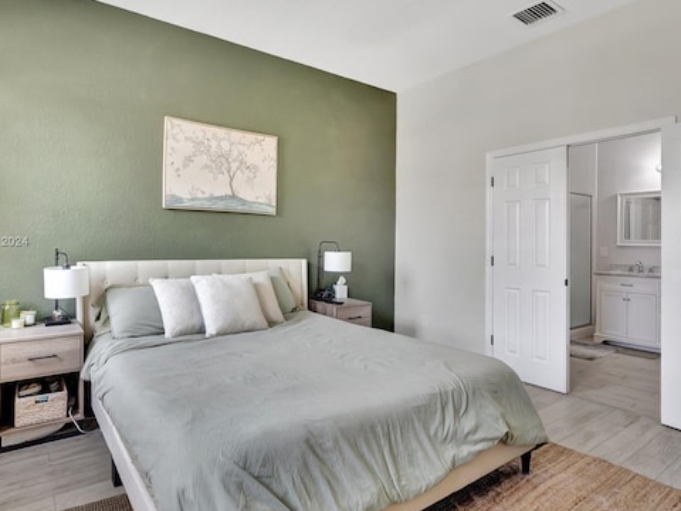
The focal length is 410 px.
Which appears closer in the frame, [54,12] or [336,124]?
[54,12]

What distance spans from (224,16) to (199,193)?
148 cm

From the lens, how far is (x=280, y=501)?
1.31 meters

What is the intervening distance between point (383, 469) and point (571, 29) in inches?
155

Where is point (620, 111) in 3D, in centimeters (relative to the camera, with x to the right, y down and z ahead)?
(221, -116, 351)

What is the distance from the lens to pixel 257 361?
2.21 metres

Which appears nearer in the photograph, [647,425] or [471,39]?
[647,425]

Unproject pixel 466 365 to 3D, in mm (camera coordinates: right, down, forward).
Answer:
(636, 565, 2238)

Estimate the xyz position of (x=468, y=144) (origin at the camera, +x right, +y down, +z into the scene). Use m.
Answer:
(1.33, -1.18, 4.50)

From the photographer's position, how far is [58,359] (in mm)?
2477

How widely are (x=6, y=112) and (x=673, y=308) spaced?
4.93m

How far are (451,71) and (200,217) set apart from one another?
3.12m

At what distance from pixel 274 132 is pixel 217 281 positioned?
1839 mm

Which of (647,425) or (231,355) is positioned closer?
(231,355)

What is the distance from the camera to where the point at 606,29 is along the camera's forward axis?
3.55 m

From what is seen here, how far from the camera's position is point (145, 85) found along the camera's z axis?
128 inches

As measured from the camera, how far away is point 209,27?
3459mm

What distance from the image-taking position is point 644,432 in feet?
10.3

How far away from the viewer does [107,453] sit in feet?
7.94

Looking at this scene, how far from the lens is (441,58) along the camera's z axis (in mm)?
4263

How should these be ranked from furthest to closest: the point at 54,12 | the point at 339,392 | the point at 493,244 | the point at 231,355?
1. the point at 493,244
2. the point at 54,12
3. the point at 231,355
4. the point at 339,392

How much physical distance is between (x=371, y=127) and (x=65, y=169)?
3.30m

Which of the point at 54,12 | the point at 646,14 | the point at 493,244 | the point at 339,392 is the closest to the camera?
the point at 339,392
